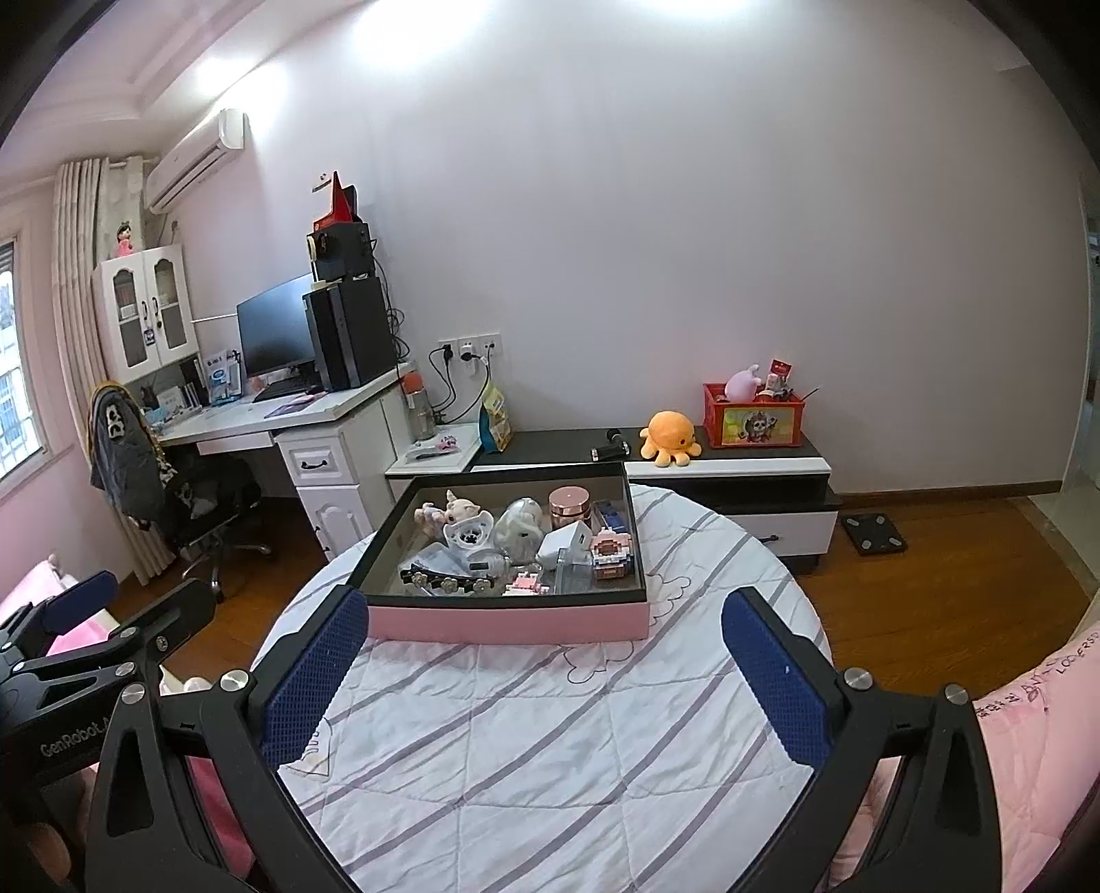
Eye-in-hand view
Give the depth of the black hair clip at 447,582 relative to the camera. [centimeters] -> 37.7 centimeters.
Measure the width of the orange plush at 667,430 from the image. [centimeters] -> 17.4 centimeters.
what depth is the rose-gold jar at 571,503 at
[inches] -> 18.0 inches.
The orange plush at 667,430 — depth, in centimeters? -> 125.3 centimeters.
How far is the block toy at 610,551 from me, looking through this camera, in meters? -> 0.433 meters.
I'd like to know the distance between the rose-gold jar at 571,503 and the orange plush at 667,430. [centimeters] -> 88.4 centimeters.
